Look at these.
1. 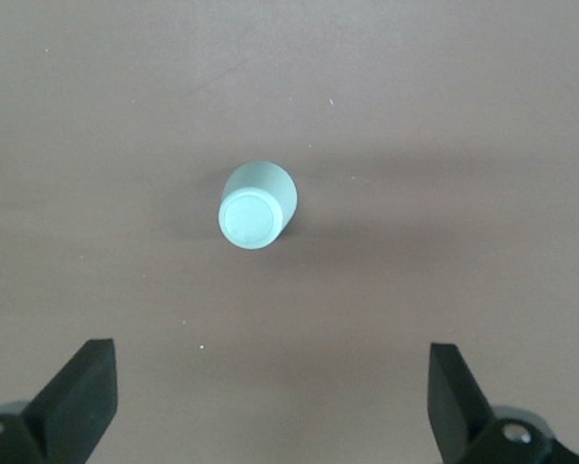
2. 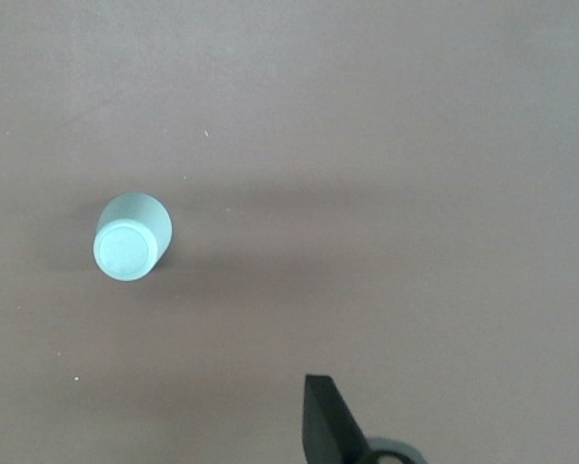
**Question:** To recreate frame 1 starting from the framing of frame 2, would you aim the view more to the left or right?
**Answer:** Left

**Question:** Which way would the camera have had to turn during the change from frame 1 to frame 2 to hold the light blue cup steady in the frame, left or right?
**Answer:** Left

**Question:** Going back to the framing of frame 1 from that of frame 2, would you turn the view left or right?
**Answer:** Left

